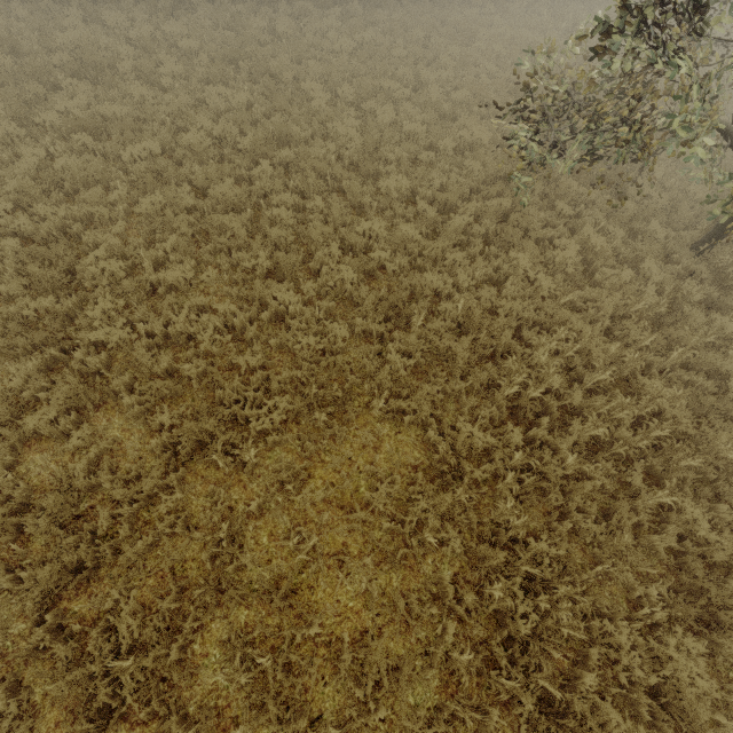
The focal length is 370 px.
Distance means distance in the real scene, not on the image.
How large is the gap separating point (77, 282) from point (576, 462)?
9065 millimetres

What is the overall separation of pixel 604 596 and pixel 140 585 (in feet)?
20.1

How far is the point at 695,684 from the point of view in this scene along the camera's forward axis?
4094 millimetres

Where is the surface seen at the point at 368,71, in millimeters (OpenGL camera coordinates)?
(58, 9952, -12367)

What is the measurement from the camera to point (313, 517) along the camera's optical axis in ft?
17.0

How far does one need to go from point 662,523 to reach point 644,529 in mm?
422

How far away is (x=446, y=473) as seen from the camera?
5.25 metres

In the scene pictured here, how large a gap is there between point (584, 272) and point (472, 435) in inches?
216

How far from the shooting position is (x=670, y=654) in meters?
4.30

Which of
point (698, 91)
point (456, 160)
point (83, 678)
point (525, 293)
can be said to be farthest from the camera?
point (456, 160)

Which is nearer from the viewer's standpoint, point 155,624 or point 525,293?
point 155,624

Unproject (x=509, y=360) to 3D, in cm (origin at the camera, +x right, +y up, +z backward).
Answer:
(247, 11, -635)

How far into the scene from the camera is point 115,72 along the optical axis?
408 inches

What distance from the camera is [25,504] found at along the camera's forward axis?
4.80 meters

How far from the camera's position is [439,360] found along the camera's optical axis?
685 cm

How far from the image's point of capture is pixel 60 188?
25.8 ft

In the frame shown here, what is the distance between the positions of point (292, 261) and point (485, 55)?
14402 millimetres

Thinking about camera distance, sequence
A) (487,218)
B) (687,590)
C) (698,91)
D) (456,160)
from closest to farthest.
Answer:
(698,91), (687,590), (487,218), (456,160)

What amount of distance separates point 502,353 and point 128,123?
10.2 meters

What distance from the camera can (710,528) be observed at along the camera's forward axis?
219 inches

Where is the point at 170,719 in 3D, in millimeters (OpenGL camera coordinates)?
(-2009, -3613, -3748)

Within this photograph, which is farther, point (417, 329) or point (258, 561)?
point (417, 329)

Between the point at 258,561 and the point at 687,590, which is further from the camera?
the point at 687,590
